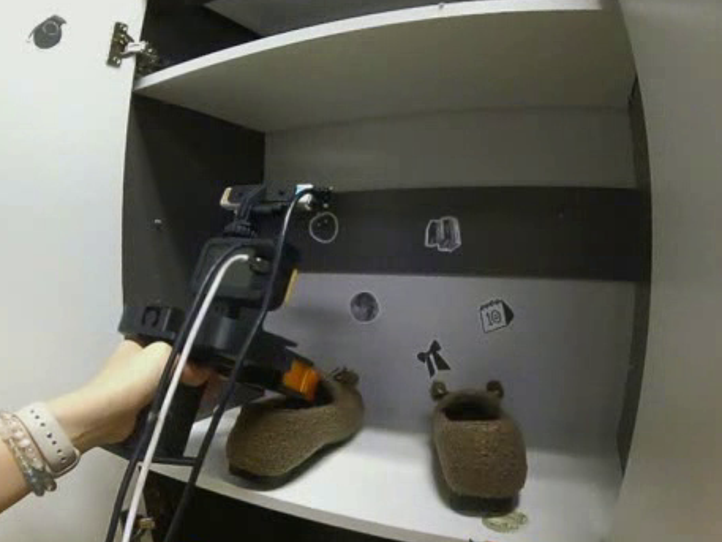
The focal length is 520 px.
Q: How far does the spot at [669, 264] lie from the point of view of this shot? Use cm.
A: The estimated depth of the spot at [669, 264] from the camera is 24.1 centimetres.
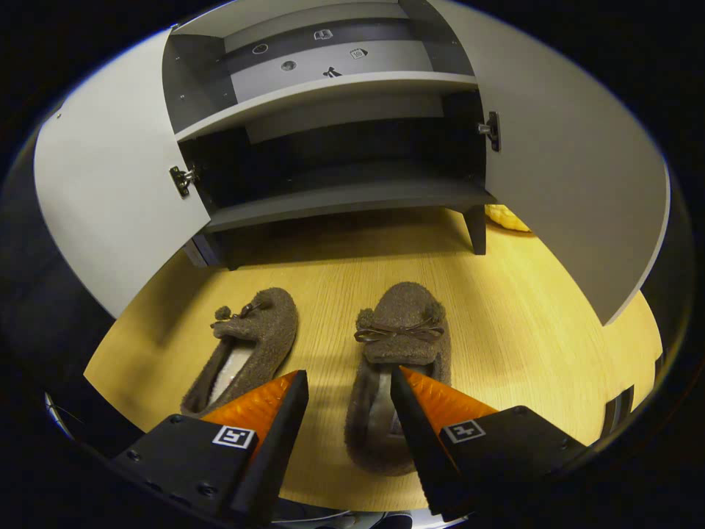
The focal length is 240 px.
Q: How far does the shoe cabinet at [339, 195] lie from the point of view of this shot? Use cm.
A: The estimated depth of the shoe cabinet at [339, 195] from the camera is 34.9 centimetres.
